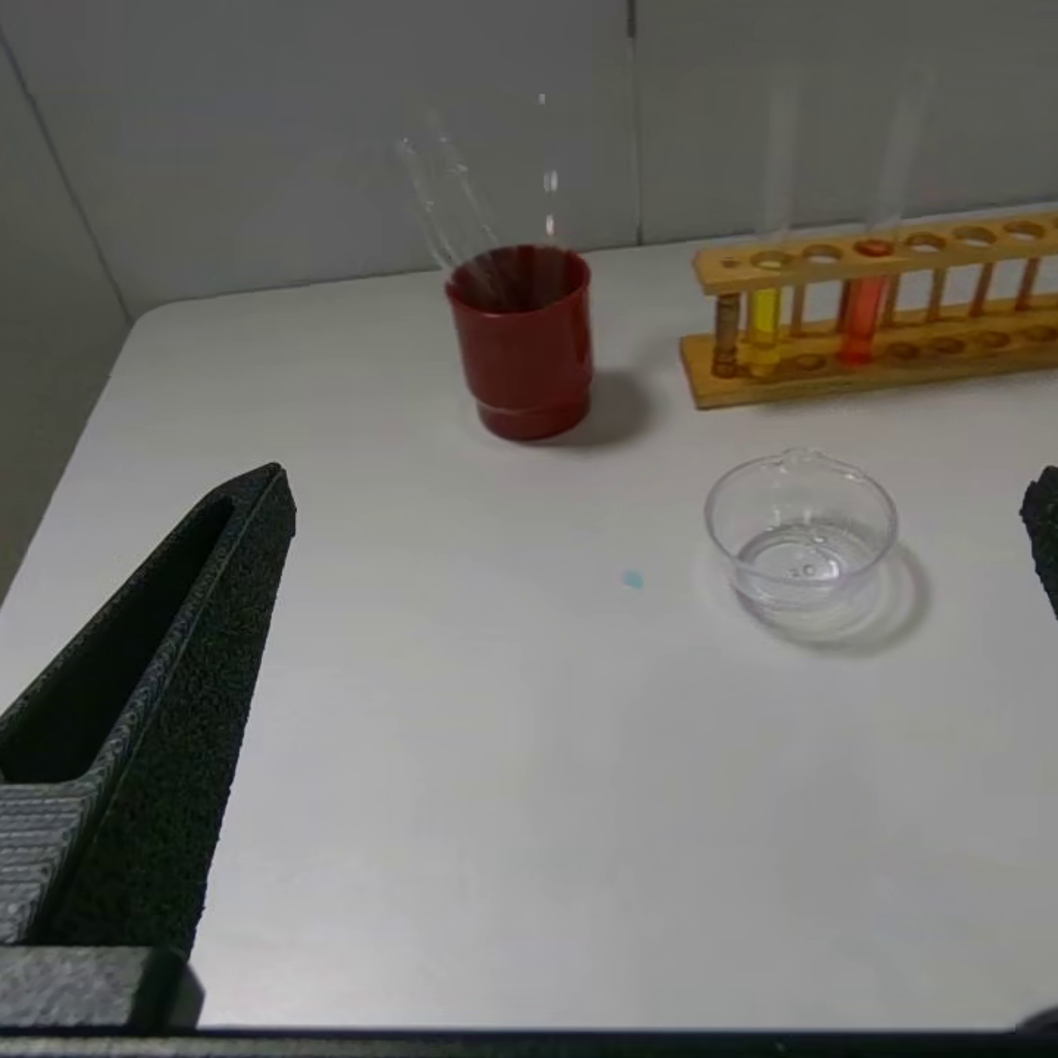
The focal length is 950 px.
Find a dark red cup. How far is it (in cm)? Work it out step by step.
Location: (523, 284)
Endpoints: (515, 247), (524, 440)
Apparent size = √((524 − 515)² + (440 − 247)²) = 193 px
Physical size ≈ 11.4 cm
Distance from the camera = focal length × physical size / apparent size = 950 × 11.4 / 193 = 56.1 cm
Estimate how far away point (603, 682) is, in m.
0.434
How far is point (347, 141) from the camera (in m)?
0.673
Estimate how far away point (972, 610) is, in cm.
44.7
